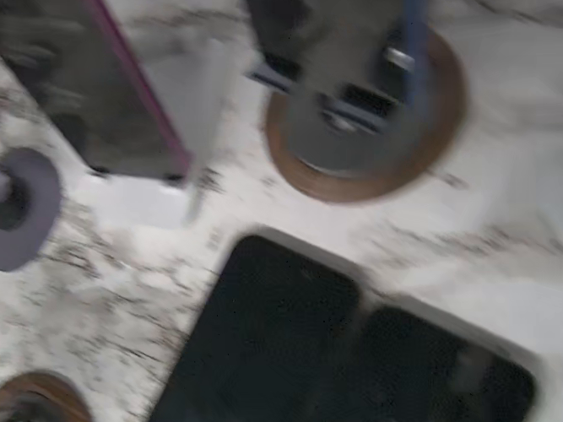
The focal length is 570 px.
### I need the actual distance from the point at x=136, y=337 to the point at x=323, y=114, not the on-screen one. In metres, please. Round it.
roughly 0.15 metres

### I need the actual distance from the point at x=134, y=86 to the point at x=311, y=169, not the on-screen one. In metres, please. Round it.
roughly 0.11 metres

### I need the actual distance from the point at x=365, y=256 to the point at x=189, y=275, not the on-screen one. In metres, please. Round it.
roughly 0.09 metres

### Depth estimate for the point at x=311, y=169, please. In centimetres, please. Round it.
roughly 32 centimetres

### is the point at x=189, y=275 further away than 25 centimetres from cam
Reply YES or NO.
YES

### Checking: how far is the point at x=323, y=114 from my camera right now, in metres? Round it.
roughly 0.32 metres

